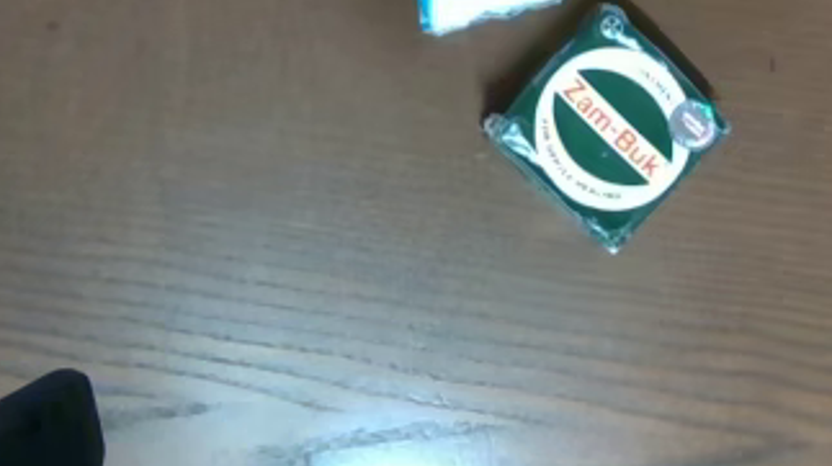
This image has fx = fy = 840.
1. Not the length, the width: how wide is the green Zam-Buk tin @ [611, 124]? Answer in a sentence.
The estimated width of the green Zam-Buk tin @ [611, 124] is 6.2 cm.
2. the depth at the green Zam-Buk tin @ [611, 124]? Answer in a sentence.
The camera's distance to the green Zam-Buk tin @ [611, 124] comes out to 29.1 cm.
